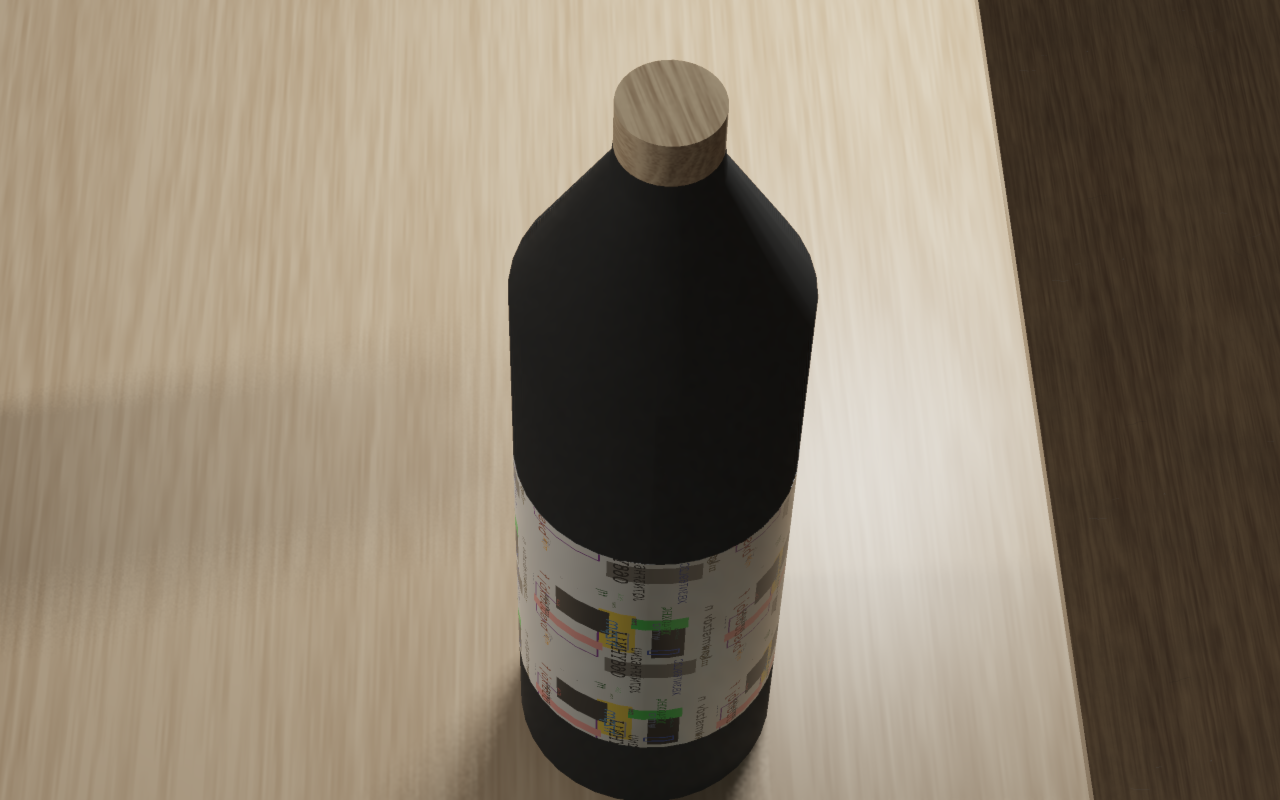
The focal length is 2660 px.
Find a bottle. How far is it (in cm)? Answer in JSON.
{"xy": [656, 447], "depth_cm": 74.1}
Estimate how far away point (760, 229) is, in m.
0.723
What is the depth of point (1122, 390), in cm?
205.8
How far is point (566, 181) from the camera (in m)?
1.077
